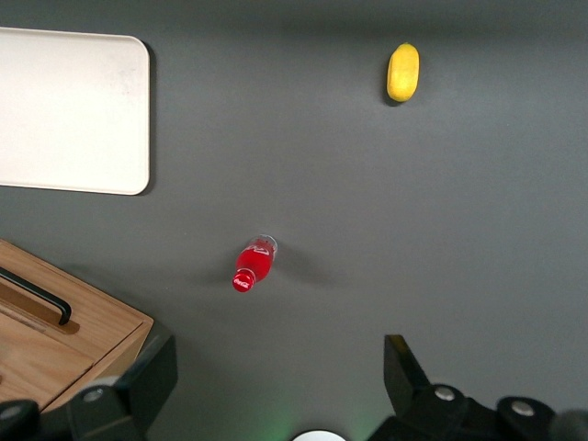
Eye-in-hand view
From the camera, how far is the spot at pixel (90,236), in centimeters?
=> 66.6 centimeters
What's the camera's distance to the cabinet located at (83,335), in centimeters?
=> 56.6 centimeters
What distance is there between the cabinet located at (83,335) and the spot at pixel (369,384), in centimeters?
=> 52.6 centimeters
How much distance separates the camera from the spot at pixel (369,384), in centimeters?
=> 70.0 centimeters
